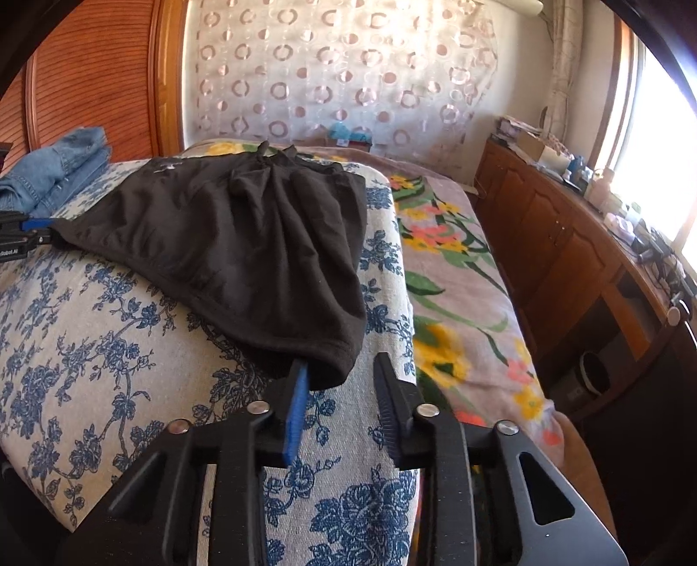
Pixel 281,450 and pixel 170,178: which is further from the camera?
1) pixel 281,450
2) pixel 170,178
2)

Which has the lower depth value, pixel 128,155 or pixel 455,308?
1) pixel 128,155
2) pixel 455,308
2)

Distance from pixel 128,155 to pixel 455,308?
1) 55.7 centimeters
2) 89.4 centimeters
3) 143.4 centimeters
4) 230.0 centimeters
3)

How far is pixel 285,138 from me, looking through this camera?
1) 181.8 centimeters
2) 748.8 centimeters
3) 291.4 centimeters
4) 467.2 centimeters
1)

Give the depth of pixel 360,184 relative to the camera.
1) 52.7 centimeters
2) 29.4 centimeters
2)

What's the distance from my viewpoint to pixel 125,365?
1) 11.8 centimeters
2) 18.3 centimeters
1)

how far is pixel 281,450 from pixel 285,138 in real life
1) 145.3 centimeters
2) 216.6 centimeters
2)

